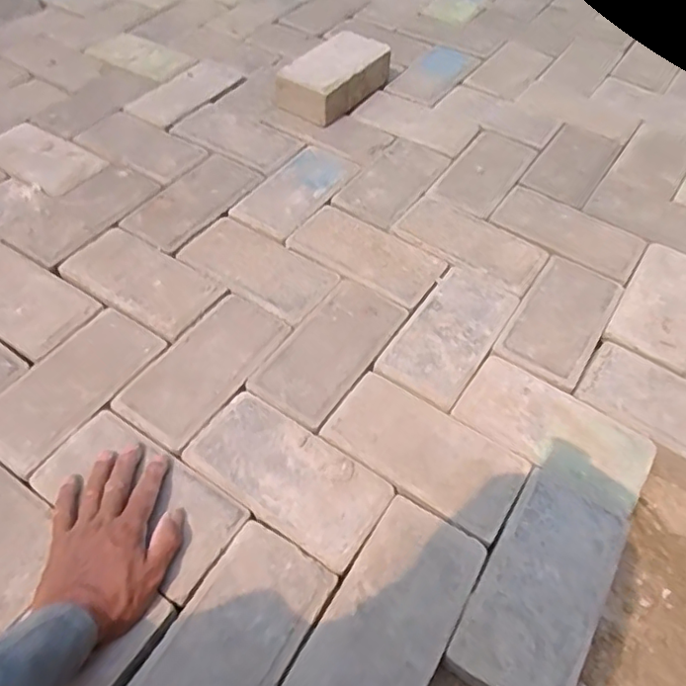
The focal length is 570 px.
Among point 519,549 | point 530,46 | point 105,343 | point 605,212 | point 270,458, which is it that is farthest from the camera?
point 530,46

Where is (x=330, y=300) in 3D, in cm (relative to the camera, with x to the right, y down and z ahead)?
(-1.6, -5.6, 74.2)

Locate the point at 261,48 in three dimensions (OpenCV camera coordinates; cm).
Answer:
(-16.7, -60.1, 117.3)

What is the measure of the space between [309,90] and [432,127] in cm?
22.2

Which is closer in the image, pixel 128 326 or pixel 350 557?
pixel 350 557

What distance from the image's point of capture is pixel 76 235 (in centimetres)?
79.6

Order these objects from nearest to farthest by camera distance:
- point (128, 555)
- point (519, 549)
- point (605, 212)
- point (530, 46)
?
point (128, 555), point (519, 549), point (605, 212), point (530, 46)

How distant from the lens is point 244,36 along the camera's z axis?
120.1 cm

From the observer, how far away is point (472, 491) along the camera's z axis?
1.928 feet

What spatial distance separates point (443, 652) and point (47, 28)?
1.403 m

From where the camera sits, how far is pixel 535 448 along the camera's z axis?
2.034 ft

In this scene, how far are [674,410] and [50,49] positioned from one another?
128.0 centimetres

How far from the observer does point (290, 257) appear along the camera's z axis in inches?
31.05

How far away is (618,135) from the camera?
996 mm

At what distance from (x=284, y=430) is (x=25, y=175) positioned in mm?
594

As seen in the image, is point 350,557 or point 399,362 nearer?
point 350,557

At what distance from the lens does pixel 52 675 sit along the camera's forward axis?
42.0cm

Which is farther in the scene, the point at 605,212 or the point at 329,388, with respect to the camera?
the point at 605,212

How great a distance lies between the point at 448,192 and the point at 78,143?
1.983 feet

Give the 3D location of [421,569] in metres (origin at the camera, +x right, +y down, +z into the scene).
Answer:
(0.073, 0.210, 0.532)

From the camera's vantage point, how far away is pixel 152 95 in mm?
1044

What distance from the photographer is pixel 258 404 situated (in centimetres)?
64.4

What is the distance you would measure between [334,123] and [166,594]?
0.780 meters
